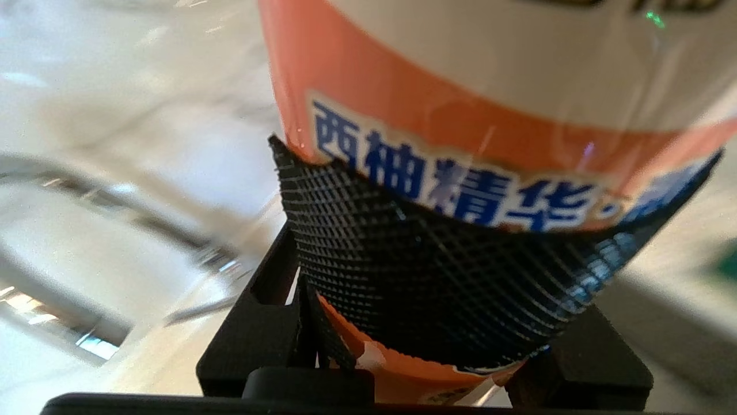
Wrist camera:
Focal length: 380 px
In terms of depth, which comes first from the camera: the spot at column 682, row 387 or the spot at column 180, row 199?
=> spot at column 682, row 387
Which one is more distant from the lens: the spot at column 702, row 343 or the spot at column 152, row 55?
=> spot at column 152, row 55
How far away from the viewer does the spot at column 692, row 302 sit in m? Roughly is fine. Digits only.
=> 0.29
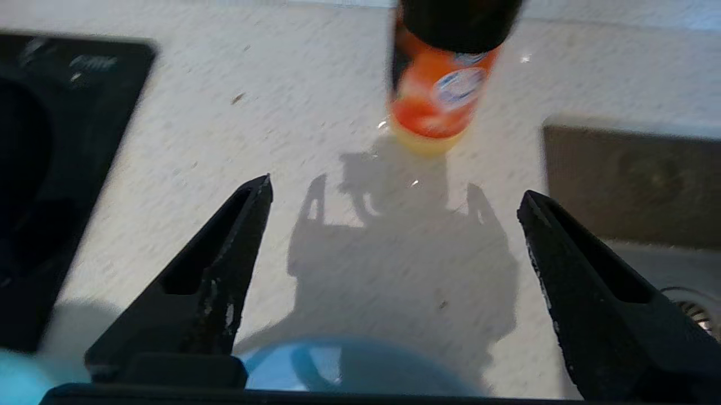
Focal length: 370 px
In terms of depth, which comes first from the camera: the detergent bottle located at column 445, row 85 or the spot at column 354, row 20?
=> detergent bottle located at column 445, row 85
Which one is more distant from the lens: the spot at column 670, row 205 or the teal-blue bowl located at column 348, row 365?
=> spot at column 670, row 205
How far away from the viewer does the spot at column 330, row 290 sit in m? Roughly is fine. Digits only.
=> 0.21
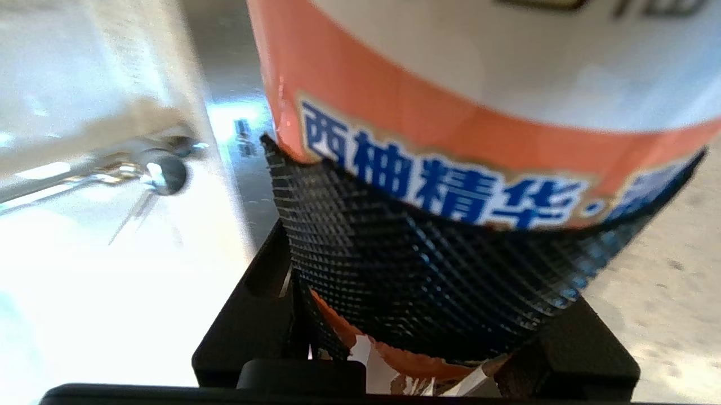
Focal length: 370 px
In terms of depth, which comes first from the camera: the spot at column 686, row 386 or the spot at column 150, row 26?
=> spot at column 686, row 386
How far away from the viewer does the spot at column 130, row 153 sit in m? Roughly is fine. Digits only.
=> 0.41
